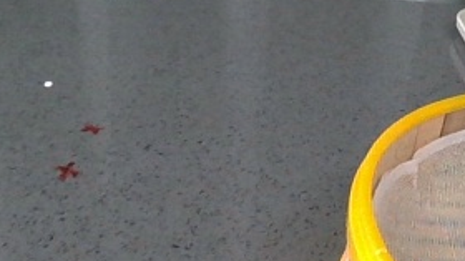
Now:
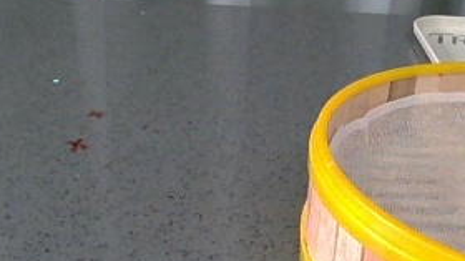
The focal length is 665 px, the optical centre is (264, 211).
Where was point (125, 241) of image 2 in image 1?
out of view
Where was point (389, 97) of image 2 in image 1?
[442, 131]
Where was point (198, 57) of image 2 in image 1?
[212, 54]
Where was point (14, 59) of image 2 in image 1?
[3, 53]
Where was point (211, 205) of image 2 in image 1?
[223, 258]
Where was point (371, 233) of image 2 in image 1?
out of view
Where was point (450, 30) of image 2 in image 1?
out of view
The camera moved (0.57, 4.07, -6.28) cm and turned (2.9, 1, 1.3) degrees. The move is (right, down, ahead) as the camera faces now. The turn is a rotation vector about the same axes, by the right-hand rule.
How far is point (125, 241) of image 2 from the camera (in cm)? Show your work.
Same point in image 1: out of view, so can't triangulate
Depth ≈ 33.1 cm
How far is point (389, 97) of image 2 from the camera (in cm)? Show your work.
Same point in image 1: (442, 131)
Lens distortion: small
Corrected for the turn = (442, 131) rotated by (-2.9, -1, -1.3) degrees = (427, 161)
Shift in y = 161 − 97 = 64 px
Pixels from centre = 161 − 211 = -50 px
Depth = (focal length × move down − pixels from centre × move ahead) ÷ shift = (665 × 4.07 − (-50) × (-6.28)) ÷ 64 = (2706.55 − 314) ÷ 64 = 2392.55 ÷ 64 = 37.4 cm
